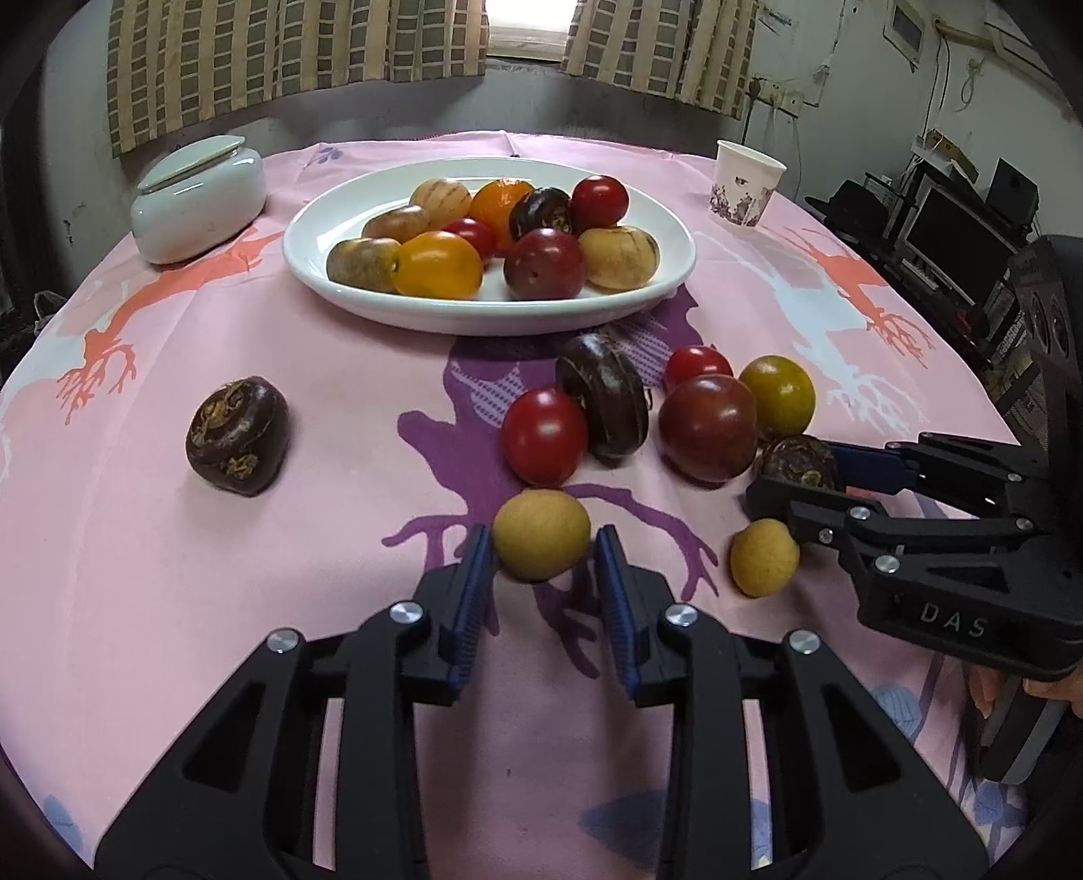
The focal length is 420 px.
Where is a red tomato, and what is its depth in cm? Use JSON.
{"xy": [543, 432], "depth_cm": 13.1}
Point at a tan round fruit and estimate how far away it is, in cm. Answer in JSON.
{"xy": [539, 530], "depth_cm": 11.0}
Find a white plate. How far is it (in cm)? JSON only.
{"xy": [332, 218], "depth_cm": 23.1}
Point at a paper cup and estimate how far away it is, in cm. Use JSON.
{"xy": [746, 175], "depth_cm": 29.6}
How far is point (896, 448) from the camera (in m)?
0.127
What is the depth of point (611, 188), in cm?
19.7
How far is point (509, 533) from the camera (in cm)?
11.2
